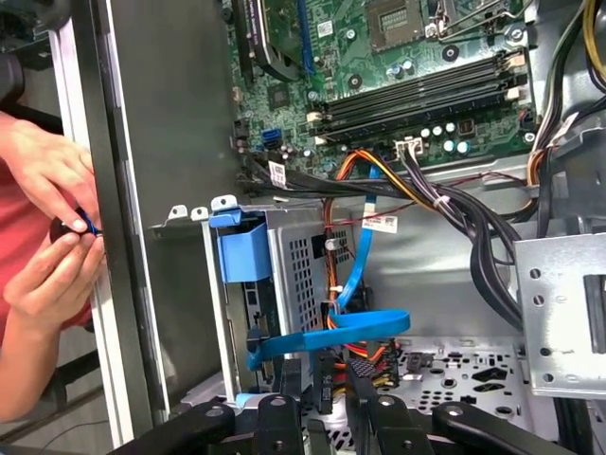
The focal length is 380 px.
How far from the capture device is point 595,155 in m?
0.148

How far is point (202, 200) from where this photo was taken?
0.973 feet

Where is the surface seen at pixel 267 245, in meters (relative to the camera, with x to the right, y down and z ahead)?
(-0.019, 0.008, 0.211)

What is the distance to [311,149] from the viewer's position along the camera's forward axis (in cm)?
33.2

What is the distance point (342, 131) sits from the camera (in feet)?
0.966

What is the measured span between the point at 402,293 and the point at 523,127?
157 millimetres

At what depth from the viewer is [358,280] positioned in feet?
0.891

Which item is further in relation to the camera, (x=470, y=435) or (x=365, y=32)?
(x=365, y=32)

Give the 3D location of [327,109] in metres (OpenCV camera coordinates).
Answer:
(0.022, -0.103, 0.315)

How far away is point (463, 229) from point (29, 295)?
0.461 metres

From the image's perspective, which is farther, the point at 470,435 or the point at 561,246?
the point at 561,246

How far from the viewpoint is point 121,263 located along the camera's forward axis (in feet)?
0.729

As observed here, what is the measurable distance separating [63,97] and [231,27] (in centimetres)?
29.4

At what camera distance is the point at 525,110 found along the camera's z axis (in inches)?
10.04

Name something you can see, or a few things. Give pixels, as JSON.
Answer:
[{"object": "blue cable", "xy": [331, 332]}]

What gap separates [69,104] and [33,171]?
119 mm

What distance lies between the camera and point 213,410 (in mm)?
108

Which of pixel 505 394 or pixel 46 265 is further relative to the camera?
pixel 46 265
